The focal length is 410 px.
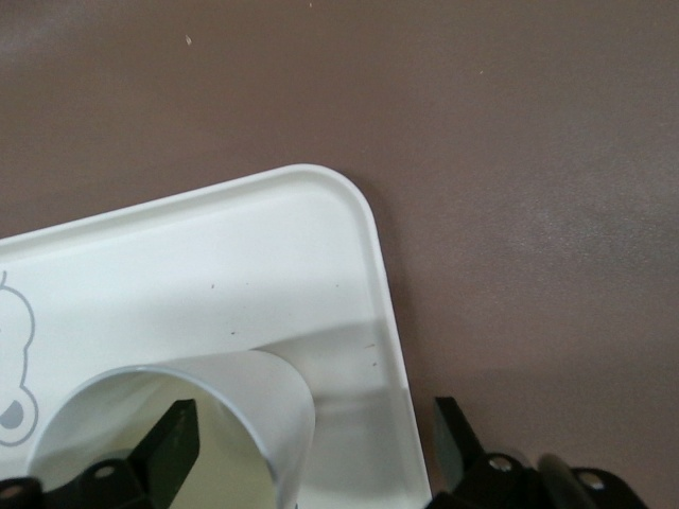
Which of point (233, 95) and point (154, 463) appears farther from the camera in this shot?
point (233, 95)

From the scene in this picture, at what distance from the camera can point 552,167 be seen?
0.582 ft

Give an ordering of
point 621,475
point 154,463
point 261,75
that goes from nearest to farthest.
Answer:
point 154,463
point 621,475
point 261,75

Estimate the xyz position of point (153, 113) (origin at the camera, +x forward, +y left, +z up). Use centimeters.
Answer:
(20.8, 9.7, 7.3)

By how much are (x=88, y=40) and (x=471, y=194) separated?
0.214 meters

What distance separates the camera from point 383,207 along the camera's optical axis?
18.8 centimetres

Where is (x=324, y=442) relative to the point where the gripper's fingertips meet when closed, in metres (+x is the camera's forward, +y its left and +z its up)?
(0.020, -0.003, -0.024)

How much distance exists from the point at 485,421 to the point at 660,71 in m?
0.167

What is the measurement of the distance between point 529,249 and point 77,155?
9.02 inches

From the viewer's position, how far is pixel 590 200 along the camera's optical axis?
0.174 meters

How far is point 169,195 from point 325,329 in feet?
0.338

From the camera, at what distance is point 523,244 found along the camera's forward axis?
0.178 meters

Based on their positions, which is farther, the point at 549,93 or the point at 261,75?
the point at 261,75

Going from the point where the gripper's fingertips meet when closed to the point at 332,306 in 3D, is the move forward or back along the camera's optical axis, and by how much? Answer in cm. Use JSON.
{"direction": "forward", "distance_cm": 2.2}

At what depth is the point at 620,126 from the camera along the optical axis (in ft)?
0.571

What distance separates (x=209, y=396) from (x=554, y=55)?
22.0 centimetres

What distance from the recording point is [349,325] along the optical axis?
0.185 m

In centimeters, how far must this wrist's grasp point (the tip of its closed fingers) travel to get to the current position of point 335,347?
3.0

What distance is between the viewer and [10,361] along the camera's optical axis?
8.40 inches

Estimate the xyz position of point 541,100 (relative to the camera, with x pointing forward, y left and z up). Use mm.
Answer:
(179, -88, 69)

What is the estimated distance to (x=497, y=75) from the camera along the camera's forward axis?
183 mm

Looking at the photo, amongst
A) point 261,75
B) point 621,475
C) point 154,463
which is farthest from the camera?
point 261,75

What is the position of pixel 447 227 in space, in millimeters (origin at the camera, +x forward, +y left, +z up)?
(183, -47, 13)

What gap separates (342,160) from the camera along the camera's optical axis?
192mm

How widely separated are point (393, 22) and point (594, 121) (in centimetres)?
10.1

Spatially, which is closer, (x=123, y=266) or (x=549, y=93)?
(x=549, y=93)

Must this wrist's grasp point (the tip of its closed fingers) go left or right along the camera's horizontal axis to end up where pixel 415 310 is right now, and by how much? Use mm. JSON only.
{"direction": "right", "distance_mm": 43}
